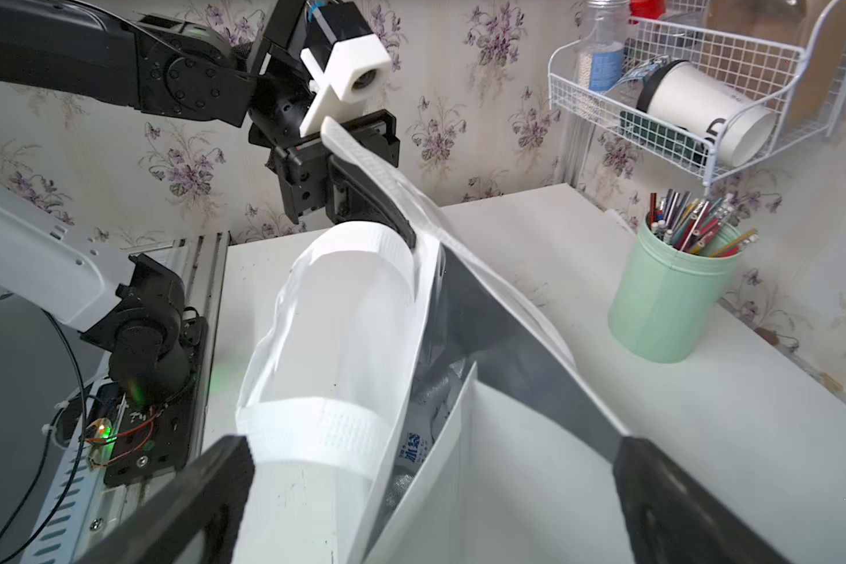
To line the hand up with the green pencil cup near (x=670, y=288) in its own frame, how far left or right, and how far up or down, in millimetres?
right by 273 millimetres; down by 157 millimetres

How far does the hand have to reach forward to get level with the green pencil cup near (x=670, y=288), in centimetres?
30.9 centimetres

